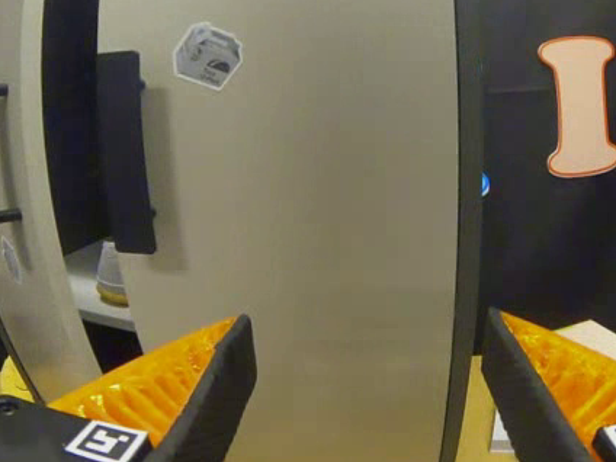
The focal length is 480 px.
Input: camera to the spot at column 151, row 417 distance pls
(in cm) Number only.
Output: 9.8
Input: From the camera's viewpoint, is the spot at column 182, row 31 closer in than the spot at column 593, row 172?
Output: Yes.
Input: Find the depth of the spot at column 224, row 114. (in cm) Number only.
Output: 27.3
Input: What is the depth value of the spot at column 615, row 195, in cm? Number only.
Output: 78.4
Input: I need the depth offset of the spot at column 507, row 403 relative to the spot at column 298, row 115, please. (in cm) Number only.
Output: -15.4
